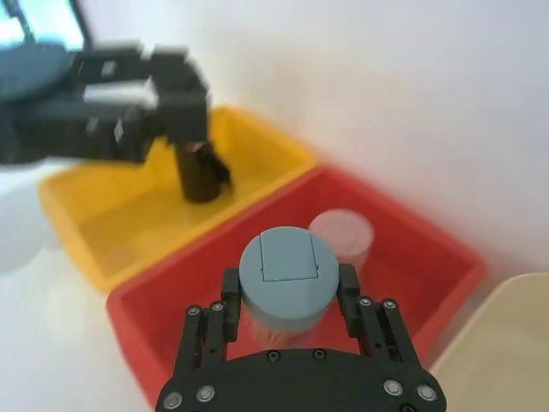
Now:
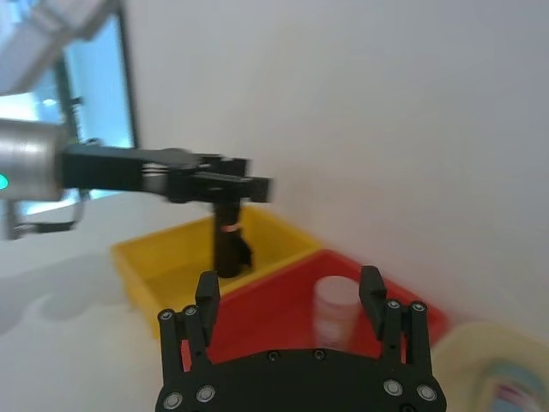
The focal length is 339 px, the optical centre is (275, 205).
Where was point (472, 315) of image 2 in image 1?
[518, 253]
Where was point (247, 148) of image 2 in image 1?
[213, 22]
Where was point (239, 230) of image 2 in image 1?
[210, 144]
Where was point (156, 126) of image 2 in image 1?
out of view
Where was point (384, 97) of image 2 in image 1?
out of view
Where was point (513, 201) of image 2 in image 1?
out of view
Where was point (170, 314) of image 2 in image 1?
on the gripper
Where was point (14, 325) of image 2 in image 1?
out of view
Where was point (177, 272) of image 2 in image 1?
[140, 201]
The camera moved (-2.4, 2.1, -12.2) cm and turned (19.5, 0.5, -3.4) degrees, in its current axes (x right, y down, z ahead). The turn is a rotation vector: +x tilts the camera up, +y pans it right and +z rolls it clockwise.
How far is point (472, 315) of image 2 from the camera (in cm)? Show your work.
In image 1: (518, 253)
Lens distortion: small
With the camera's turn undone = (518, 253) rotated by (-19.5, -0.5, 3.4) degrees = (536, 398)
Disparity in y = 398 − 315 = 83 px
Pixels from centre = 398 − 205 = 193 px
Depth = (focal length × move down − pixels from centre × move ahead) ÷ disparity = (339 × 2.1 − 193 × (-12.2)) ÷ 83 = (711.9 − (-2354.6)) ÷ 83 = 3066.5 ÷ 83 = 36.9 cm
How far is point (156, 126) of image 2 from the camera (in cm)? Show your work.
In image 1: out of view, so can't triangulate
Depth ≈ 85.7 cm
